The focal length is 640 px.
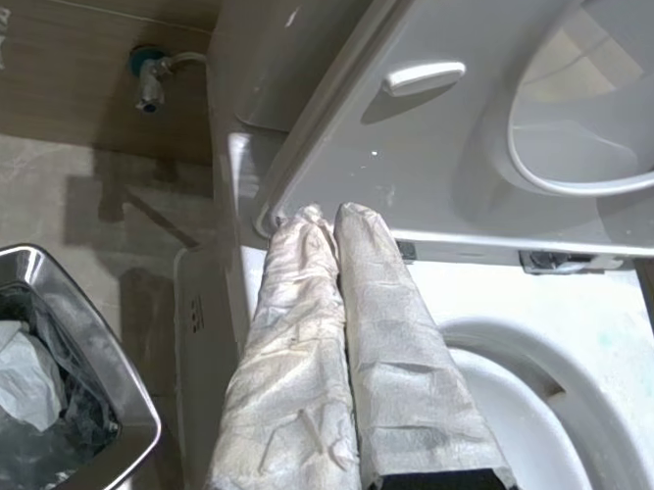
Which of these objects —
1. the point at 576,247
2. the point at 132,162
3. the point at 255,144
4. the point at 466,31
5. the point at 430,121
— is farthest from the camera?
the point at 132,162

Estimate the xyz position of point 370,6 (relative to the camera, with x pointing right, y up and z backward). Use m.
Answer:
(0.023, 0.129, -0.351)

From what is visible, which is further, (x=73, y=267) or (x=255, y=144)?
(x=73, y=267)

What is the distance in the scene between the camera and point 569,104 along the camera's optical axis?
43.5 centimetres

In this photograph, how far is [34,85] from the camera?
2.637 feet

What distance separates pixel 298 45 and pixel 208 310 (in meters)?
0.427

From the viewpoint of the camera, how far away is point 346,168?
42.2 cm

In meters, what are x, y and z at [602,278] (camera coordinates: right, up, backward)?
(0.262, -0.033, -0.632)

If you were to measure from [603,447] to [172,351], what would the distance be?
533 mm

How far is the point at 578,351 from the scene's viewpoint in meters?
0.586

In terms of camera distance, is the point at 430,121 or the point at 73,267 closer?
the point at 430,121

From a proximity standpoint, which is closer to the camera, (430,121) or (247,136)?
(430,121)

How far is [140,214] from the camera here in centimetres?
92.5

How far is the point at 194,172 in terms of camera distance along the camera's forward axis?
992 millimetres

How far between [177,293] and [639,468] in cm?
58.2

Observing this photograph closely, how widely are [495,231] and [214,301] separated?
35.3 cm

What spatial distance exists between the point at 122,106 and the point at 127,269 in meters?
0.225

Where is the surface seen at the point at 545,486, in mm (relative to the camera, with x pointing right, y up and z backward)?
(208, -232, -620)

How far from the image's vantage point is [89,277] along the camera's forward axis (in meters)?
0.854

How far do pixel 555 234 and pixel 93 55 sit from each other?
22.31 inches

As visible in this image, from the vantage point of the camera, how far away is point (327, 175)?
0.424 meters

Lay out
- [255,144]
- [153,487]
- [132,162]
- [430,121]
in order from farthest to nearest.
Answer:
[132,162] > [153,487] > [255,144] > [430,121]

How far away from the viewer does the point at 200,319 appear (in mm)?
784
